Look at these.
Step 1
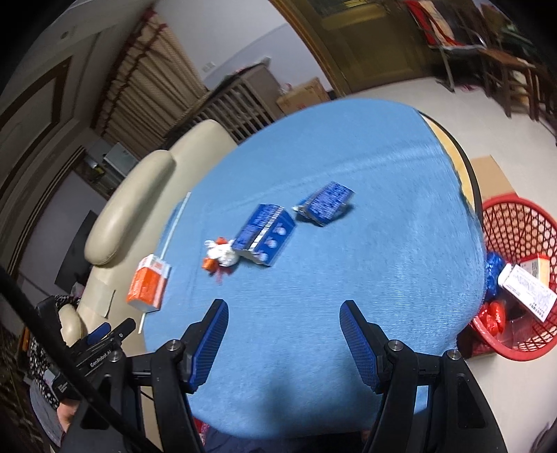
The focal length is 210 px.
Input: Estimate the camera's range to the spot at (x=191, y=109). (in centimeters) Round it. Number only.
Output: 184
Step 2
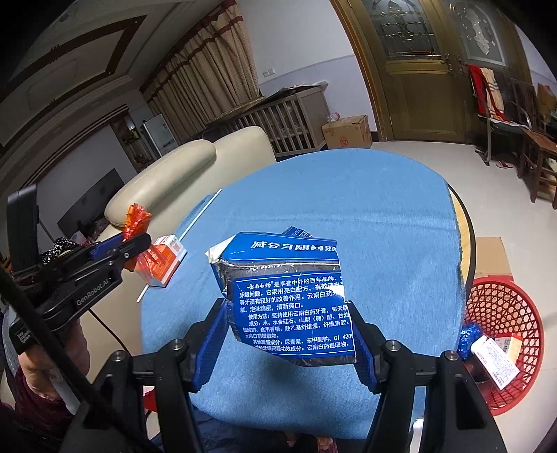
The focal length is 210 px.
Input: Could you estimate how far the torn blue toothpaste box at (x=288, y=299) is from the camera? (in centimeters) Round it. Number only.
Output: 10
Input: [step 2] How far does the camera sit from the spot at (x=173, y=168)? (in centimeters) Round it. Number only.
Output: 68
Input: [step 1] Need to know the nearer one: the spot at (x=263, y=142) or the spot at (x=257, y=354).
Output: spot at (x=257, y=354)
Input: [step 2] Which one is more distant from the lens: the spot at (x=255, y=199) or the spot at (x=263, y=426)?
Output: spot at (x=255, y=199)
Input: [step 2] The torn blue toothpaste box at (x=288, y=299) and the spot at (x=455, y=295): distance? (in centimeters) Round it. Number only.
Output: 26
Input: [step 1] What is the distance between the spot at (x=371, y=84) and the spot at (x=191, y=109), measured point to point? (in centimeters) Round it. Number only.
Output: 205
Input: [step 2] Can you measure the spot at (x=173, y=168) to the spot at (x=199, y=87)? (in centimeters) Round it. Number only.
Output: 320
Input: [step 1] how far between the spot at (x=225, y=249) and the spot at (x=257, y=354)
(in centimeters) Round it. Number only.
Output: 17
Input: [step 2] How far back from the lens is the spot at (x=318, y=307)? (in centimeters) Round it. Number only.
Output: 9
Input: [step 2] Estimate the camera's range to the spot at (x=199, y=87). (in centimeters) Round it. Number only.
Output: 265
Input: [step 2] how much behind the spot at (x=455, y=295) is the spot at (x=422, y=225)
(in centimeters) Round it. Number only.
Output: 11
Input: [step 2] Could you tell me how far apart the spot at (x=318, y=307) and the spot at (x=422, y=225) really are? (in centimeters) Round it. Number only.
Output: 34
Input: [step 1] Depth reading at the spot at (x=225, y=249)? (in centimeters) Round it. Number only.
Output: 34
